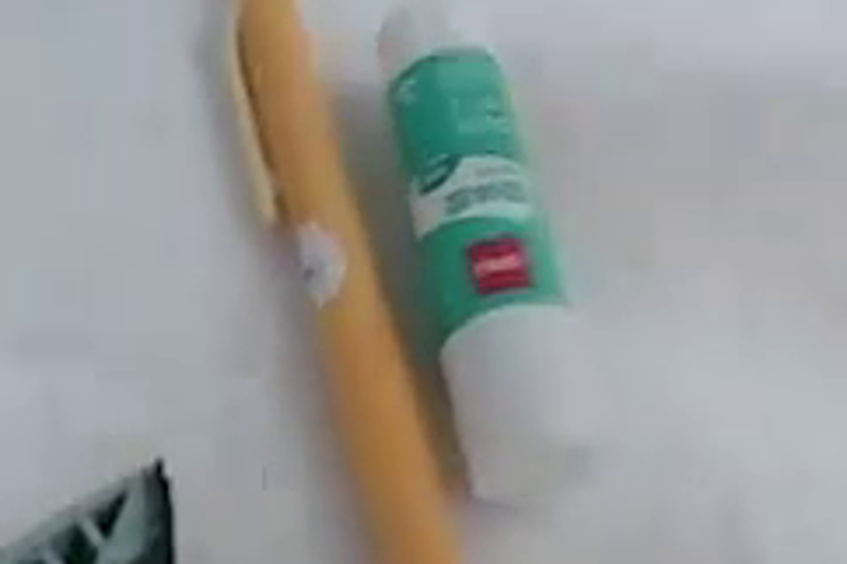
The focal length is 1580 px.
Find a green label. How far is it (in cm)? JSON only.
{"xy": [484, 236], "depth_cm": 27.1}
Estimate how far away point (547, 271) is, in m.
0.269
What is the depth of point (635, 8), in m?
0.322
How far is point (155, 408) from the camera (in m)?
0.264
